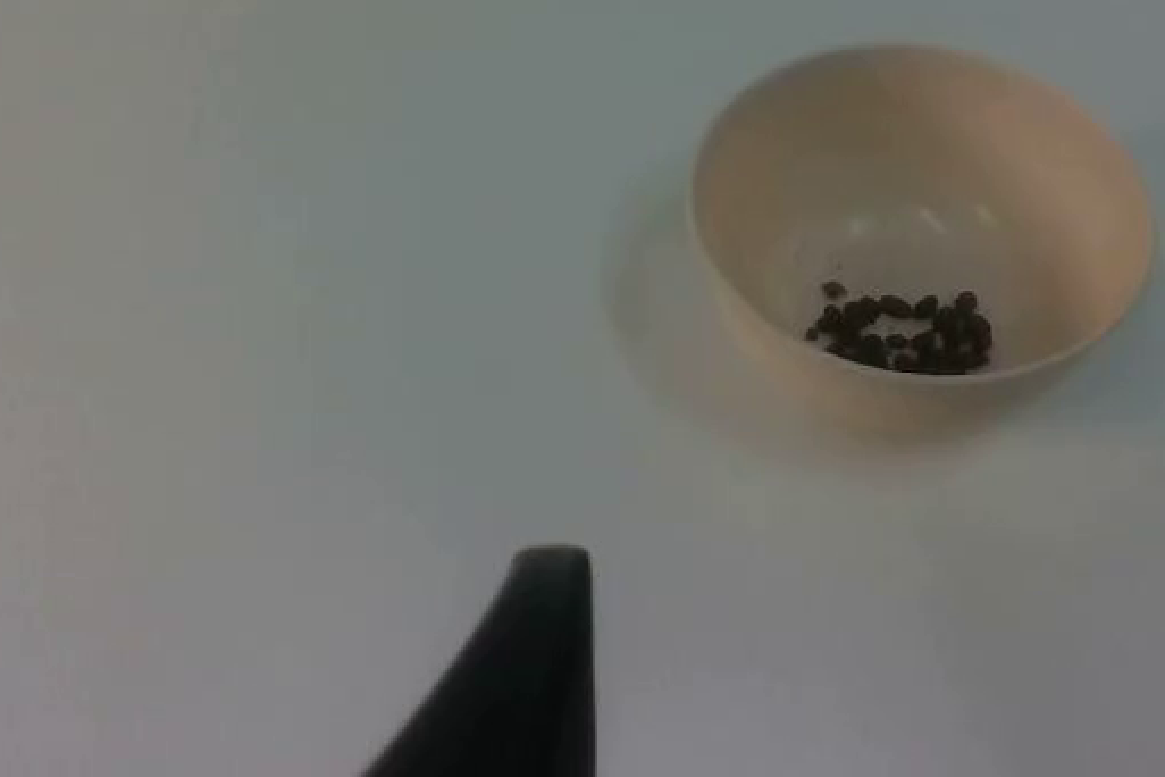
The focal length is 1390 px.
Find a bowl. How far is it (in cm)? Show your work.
Position in the image: (916, 173)
Edge pixels: (719, 299), (1127, 154)
Size in pixels = √((1127 - 719)² + (299 - 154)²) = 433 px
Physical size ≈ 14.4 cm
Distance = focal length × physical size / size in pixels = 1390 × 14.4 / 433 = 46.2 cm
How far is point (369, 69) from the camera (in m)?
0.587
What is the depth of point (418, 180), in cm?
54.4
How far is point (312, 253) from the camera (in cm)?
52.0
